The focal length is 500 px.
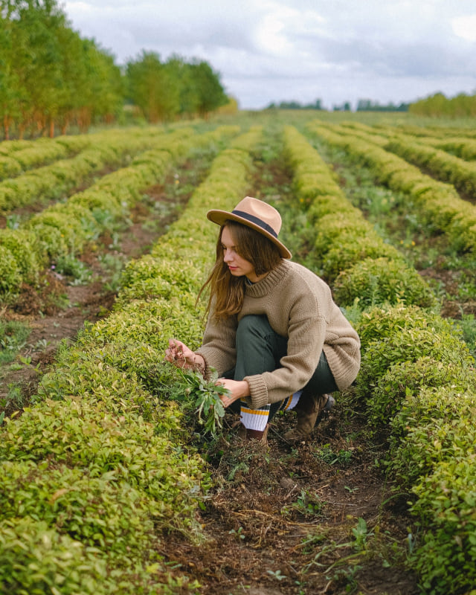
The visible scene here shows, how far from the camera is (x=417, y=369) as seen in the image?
3.34 meters

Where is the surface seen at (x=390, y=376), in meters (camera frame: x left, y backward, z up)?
(-1.04, -3.42, -0.54)

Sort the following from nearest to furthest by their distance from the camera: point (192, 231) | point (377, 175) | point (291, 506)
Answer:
point (291, 506) → point (192, 231) → point (377, 175)

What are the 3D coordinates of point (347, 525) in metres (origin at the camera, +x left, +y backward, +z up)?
(-0.58, -2.64, -1.21)

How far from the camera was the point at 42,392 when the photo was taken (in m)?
3.06

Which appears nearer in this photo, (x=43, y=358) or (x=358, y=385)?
(x=358, y=385)

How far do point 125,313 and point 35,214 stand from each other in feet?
24.2

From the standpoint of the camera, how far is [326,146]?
24.9 meters

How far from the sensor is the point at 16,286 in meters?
6.13

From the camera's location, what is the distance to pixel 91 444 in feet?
7.75

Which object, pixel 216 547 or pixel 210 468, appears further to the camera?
pixel 210 468

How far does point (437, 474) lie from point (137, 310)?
282cm

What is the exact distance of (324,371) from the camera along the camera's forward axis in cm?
320

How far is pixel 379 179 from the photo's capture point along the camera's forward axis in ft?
50.8

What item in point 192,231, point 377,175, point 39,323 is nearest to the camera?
point 39,323

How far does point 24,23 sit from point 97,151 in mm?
11415

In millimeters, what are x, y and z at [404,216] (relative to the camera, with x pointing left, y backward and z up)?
(-3778, -11289, 1843)

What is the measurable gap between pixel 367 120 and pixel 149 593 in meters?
66.8

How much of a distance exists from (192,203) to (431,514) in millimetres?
8082

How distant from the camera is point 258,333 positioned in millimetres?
3111

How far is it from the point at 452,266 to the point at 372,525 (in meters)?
5.91

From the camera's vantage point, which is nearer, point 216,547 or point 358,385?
point 216,547

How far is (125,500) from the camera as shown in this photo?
2.17 meters
